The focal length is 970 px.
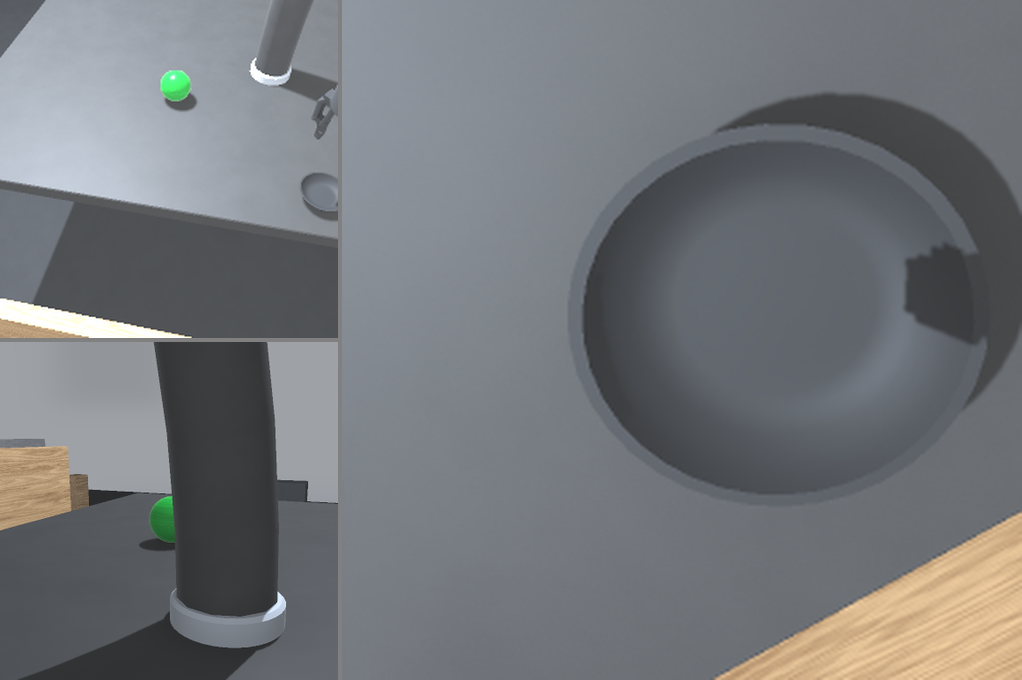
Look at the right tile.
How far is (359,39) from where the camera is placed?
19.0cm

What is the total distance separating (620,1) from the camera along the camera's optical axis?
0.183 m

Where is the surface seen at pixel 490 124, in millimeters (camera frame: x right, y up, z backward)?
(-39, 44, -195)

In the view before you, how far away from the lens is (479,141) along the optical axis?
197mm

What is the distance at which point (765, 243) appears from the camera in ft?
0.650

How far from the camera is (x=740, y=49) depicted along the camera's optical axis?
0.185 metres

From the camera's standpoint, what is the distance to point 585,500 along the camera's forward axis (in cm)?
23.4

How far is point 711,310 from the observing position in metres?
0.206

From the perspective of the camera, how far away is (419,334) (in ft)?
0.714

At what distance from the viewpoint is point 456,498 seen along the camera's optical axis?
236 mm
